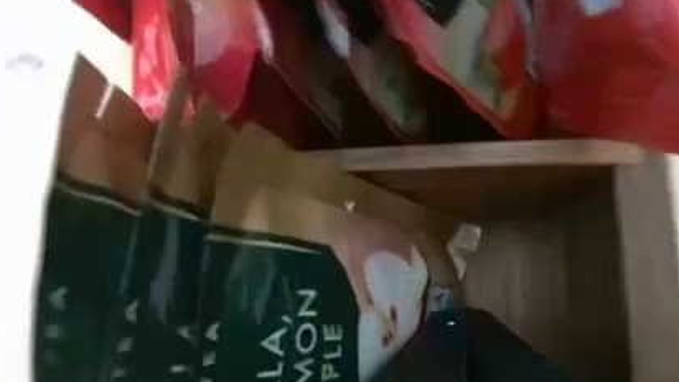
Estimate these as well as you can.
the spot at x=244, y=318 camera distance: 7.2 centimetres.
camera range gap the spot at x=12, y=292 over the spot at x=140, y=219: 6.1 centimetres.
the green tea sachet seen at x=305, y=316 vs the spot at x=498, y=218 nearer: The green tea sachet seen at x=305, y=316.
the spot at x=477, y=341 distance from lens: 8.5 centimetres.
